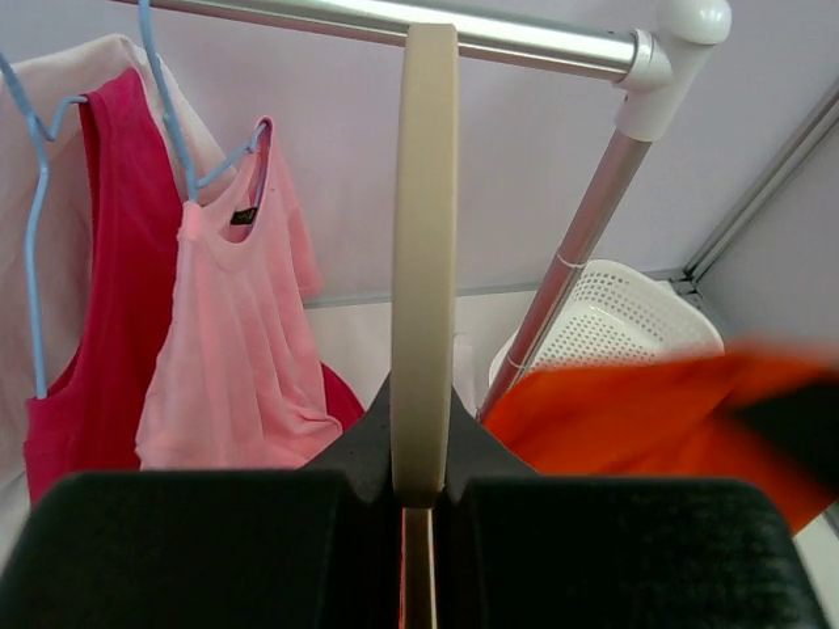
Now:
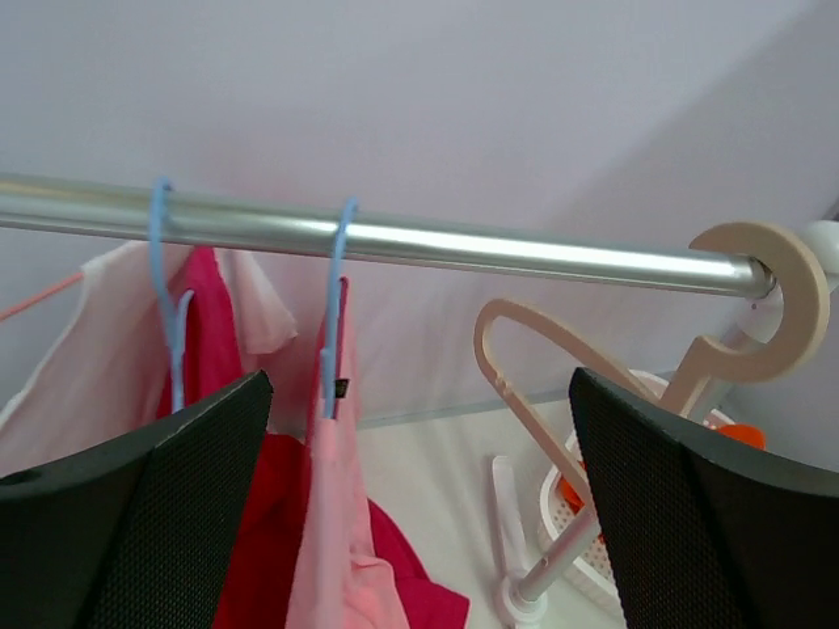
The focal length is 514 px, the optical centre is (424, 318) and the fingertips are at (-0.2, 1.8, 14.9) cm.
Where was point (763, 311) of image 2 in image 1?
[639, 103]
